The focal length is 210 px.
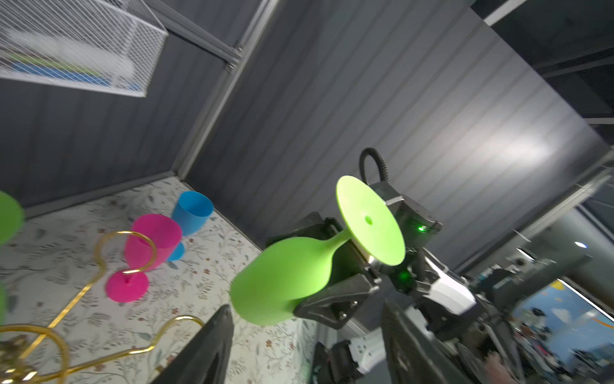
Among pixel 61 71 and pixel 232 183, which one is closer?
pixel 61 71

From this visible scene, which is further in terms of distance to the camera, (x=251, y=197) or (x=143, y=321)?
(x=251, y=197)

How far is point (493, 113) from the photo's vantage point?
2.002 feet

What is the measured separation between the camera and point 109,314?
41.1cm

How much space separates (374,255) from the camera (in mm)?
140

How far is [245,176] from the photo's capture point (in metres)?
0.816

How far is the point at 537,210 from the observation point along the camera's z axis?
25.68 inches

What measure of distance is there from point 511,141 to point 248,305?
0.805 m

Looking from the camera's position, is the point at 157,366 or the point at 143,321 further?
the point at 143,321

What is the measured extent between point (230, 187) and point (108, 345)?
21.14 inches

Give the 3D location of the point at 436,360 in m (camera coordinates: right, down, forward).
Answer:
(0.038, 0.046, 0.063)

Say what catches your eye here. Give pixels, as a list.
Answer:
- lime wine glass [285,276]

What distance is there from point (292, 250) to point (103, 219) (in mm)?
586

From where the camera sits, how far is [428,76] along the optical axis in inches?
24.35

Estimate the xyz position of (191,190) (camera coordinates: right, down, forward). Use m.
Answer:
(-0.437, -0.007, 0.812)

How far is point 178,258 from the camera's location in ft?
1.901

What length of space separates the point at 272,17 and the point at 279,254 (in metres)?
0.727

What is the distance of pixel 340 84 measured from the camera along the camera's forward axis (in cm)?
67.0
